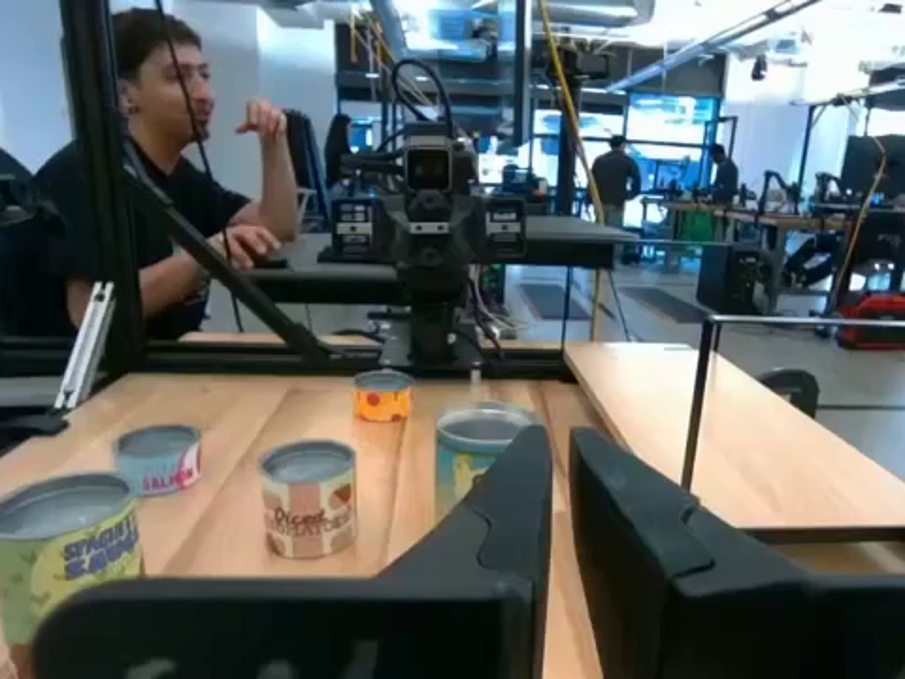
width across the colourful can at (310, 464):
2 inches
